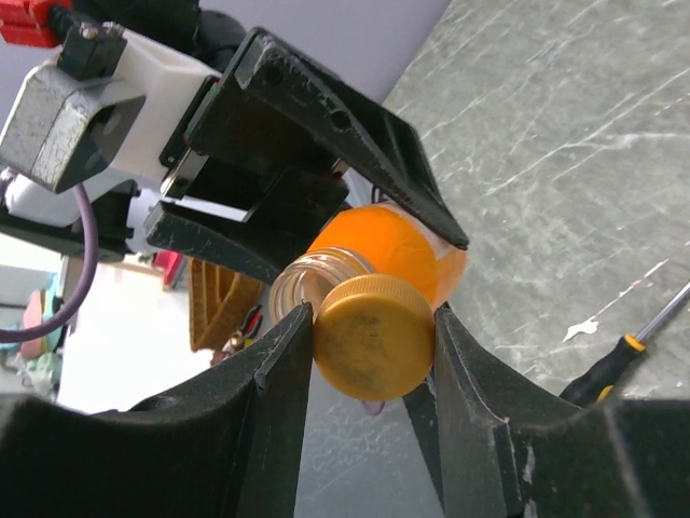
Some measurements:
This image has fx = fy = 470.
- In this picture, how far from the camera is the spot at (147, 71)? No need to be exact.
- It's 196 millimetres away.
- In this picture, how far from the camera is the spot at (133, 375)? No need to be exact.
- It's 2585 millimetres away.
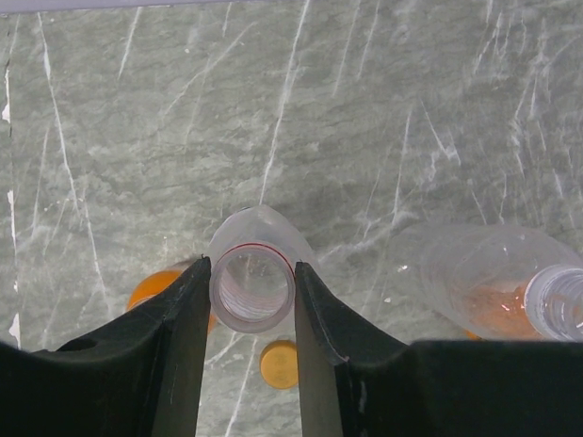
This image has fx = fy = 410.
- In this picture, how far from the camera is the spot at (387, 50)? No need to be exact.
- It's 364 millimetres away.
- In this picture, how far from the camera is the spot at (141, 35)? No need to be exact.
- It's 355 millimetres away.
